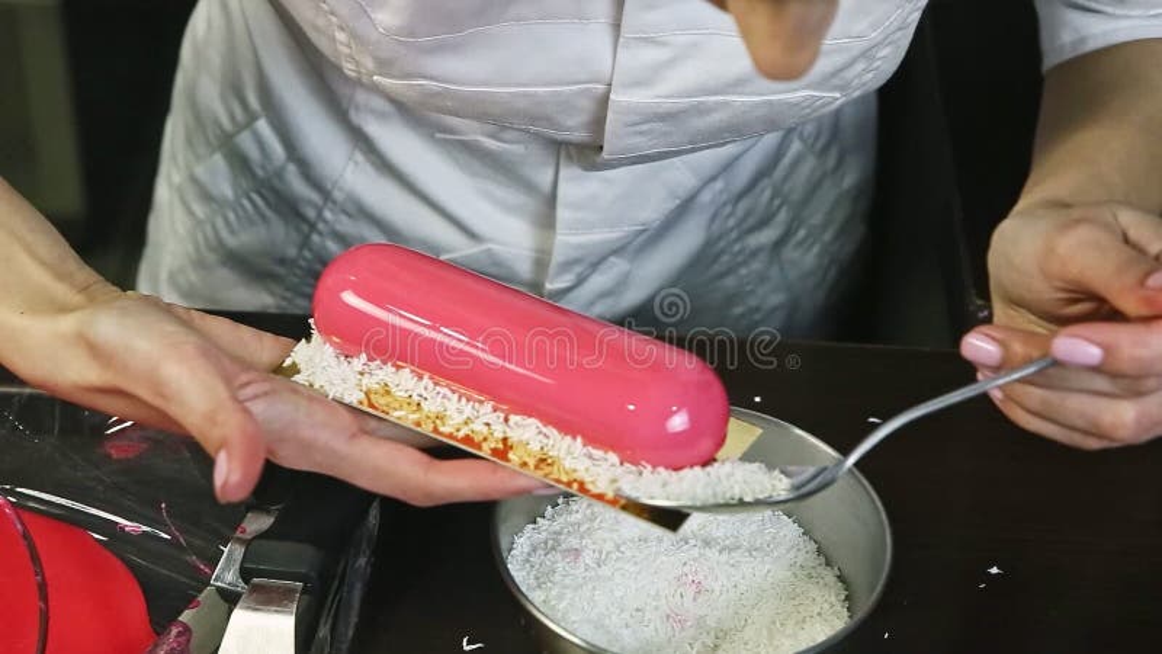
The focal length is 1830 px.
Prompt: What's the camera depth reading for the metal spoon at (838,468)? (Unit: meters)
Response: 0.706

